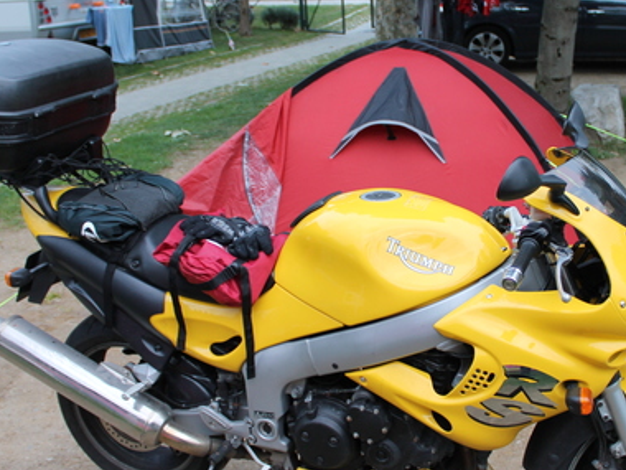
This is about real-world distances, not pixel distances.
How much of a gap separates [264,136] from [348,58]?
763 mm

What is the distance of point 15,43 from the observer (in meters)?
3.41

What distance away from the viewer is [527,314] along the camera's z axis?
2.39 m

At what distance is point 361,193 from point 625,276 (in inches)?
35.9

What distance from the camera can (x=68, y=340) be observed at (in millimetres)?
3327

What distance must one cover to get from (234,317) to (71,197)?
848 millimetres

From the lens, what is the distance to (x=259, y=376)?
9.10ft

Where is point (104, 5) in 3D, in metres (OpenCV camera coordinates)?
(-3.71, -4.10, 15.24)

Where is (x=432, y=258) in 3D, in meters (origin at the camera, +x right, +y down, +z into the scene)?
(0.37, 0.07, 2.50)

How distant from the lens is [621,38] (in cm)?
1249

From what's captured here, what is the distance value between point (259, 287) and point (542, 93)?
6.16m

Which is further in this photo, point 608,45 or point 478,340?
point 608,45

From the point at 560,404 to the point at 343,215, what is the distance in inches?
35.0

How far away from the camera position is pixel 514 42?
13032 mm

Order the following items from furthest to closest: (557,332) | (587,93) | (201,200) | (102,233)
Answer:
(587,93) → (201,200) → (102,233) → (557,332)

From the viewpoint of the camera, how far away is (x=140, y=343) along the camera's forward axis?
10.0 feet

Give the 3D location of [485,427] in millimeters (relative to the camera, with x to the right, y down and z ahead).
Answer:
(524, 588, 2479)

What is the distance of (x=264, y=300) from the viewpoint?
275cm

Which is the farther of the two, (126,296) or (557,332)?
(126,296)

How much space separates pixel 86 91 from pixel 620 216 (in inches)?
83.1

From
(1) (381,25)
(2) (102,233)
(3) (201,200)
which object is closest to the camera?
(2) (102,233)

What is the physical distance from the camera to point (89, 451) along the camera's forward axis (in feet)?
11.2

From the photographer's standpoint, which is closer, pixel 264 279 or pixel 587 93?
pixel 264 279
